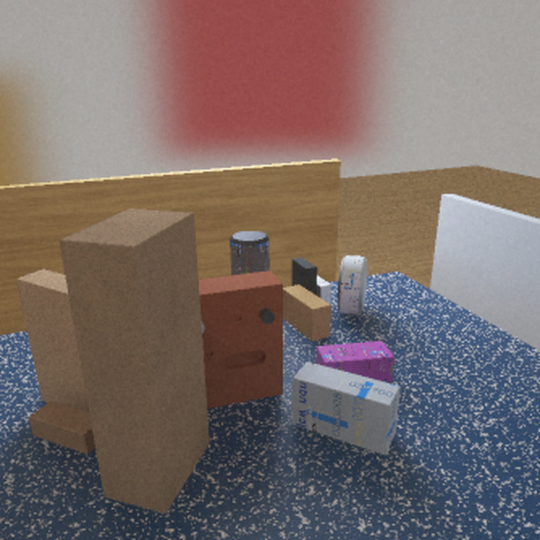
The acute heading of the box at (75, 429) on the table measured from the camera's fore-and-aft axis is 67 degrees.
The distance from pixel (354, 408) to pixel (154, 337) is 21.2 centimeters.
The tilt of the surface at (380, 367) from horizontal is 89 degrees.
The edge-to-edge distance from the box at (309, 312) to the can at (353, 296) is 3.5 centimeters.
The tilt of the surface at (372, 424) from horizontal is 90 degrees.
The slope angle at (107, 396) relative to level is 90 degrees.
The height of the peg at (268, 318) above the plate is 1.0 centimeters.
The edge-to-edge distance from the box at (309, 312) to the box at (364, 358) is 7.1 centimeters.
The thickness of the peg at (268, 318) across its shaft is 1.4 centimeters.
